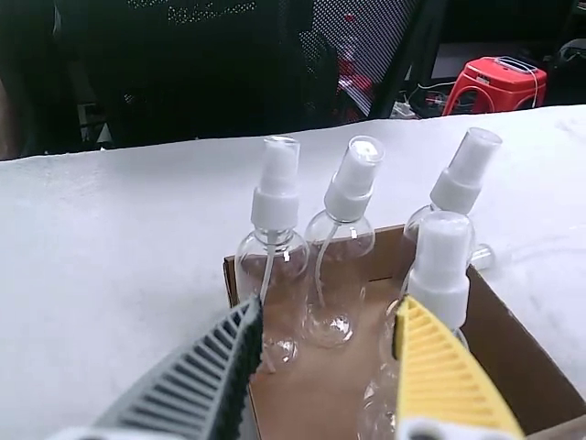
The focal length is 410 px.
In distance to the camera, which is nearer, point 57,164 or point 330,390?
point 330,390

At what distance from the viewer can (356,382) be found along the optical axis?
0.273 meters

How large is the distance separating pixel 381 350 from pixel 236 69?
42.0 centimetres

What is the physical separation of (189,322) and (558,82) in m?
1.675

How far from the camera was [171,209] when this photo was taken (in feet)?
1.337

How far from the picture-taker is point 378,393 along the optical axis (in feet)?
0.873

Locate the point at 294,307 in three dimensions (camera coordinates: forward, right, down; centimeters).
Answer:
(24.6, 0.0, 5.2)

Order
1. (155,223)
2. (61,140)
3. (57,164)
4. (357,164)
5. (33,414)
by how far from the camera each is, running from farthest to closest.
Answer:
1. (61,140)
2. (57,164)
3. (155,223)
4. (33,414)
5. (357,164)

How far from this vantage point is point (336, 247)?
23.7 centimetres

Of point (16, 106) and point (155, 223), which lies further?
point (16, 106)

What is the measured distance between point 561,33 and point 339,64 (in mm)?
1957

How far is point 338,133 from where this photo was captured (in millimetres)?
537

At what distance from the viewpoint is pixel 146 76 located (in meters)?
0.549

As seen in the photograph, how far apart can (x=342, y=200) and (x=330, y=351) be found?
0.419ft

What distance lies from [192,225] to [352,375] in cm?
20.3

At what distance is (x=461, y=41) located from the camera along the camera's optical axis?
2129 mm

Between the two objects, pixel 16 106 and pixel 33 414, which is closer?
pixel 33 414

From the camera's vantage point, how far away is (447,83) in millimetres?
2240

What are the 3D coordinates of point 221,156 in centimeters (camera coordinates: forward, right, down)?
(48.6, -8.6, -7.6)

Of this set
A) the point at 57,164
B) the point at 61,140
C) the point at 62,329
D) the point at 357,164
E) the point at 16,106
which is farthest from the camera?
the point at 61,140

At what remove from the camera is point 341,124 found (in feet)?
2.165

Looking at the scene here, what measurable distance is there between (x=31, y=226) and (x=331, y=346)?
29.7 centimetres

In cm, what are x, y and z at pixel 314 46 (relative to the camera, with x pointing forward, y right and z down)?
(55.6, 2.7, -23.4)
